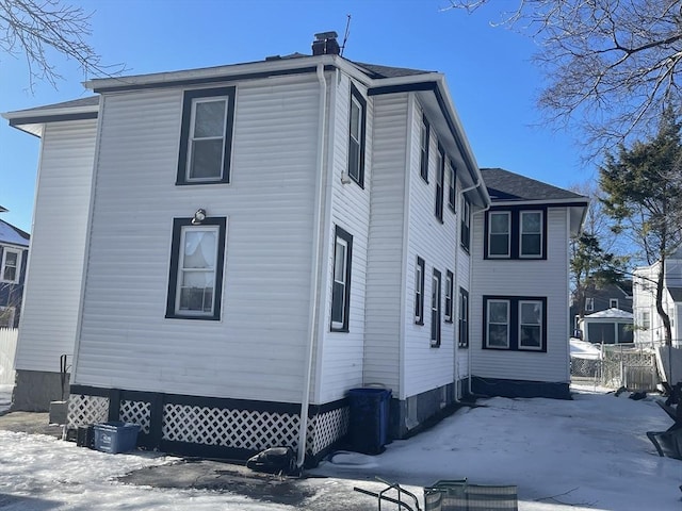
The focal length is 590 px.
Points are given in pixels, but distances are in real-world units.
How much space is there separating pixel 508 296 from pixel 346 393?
1085 centimetres

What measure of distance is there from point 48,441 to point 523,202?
15287mm

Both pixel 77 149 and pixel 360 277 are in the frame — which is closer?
pixel 360 277

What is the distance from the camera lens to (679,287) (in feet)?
89.7

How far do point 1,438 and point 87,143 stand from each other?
21.4ft

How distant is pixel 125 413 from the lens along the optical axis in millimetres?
9531

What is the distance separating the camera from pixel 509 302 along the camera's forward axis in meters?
19.2

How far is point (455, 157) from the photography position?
49.9 feet

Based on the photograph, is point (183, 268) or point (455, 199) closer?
point (183, 268)

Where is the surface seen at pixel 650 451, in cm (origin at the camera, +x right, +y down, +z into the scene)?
(528, 336, 998)

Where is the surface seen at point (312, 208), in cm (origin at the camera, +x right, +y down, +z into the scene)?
(-43, -73, 900)

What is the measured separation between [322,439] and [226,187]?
4.27m

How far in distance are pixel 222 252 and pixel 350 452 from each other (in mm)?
3805

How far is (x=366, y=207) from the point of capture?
35.9 ft

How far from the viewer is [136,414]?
372 inches

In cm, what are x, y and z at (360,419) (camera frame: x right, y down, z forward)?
(33, 272, 966)

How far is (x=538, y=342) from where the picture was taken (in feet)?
61.7

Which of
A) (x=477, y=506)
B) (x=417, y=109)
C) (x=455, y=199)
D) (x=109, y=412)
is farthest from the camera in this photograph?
(x=455, y=199)

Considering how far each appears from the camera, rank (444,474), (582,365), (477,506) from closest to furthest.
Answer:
(477,506) < (444,474) < (582,365)

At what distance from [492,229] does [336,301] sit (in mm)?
11586

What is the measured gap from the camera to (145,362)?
9.50m

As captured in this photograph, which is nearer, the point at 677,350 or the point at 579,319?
the point at 677,350

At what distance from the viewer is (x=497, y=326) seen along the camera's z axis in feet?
63.4
